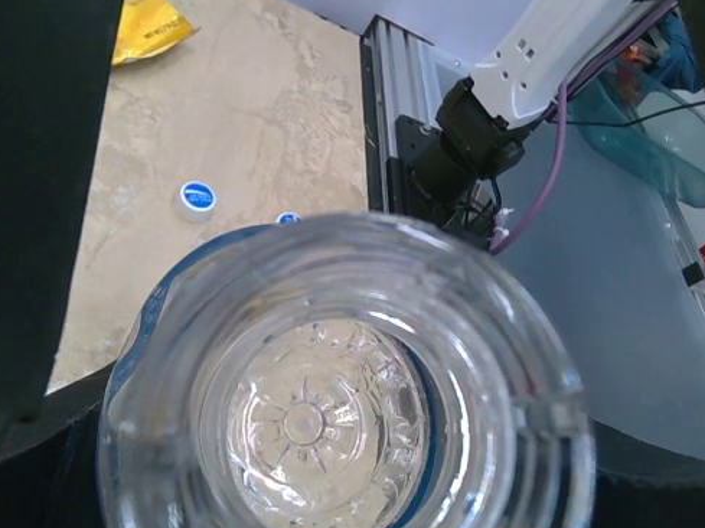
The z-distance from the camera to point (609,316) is 678 millimeters.
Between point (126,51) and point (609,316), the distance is 598 millimeters.
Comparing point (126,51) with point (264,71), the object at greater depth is point (264,71).
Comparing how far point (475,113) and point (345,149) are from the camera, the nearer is point (475,113).
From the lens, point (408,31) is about 792 millimeters away.
